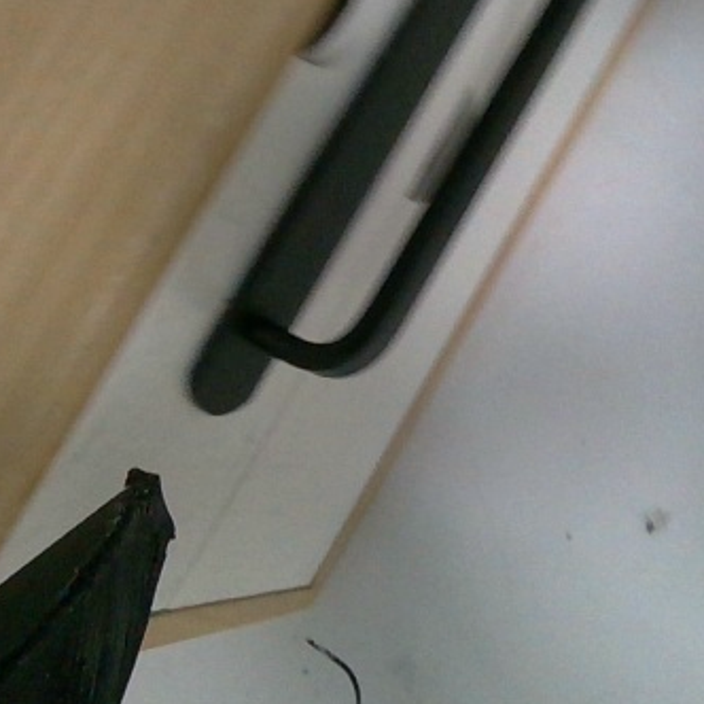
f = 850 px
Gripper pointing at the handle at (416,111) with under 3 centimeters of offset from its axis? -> Yes.
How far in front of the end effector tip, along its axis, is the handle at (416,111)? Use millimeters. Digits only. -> 124
